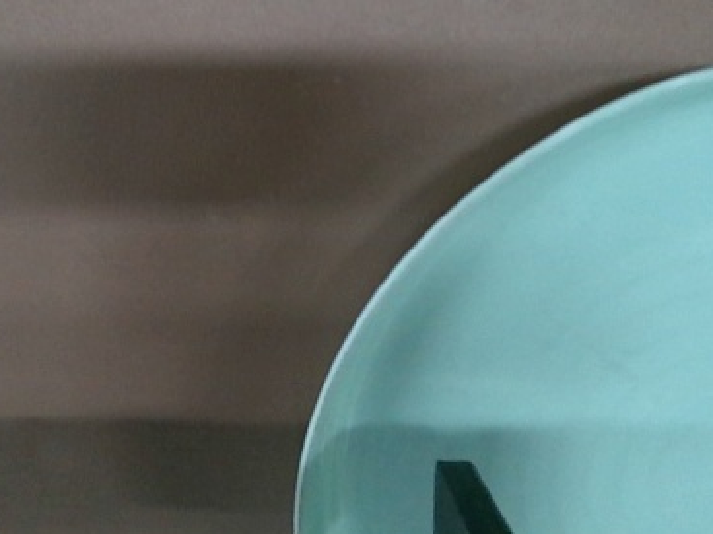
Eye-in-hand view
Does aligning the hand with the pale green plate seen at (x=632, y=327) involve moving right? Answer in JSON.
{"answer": true}

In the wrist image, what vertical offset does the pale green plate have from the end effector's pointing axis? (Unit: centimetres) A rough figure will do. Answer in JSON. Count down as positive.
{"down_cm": -4}

